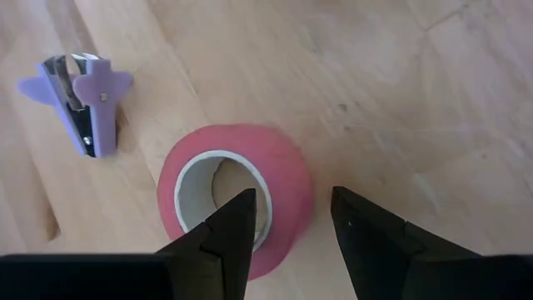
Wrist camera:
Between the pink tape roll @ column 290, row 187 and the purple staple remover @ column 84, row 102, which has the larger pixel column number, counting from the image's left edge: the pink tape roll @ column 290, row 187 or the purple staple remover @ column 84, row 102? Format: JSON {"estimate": "the pink tape roll"}
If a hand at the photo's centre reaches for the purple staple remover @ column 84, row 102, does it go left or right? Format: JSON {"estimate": "left"}
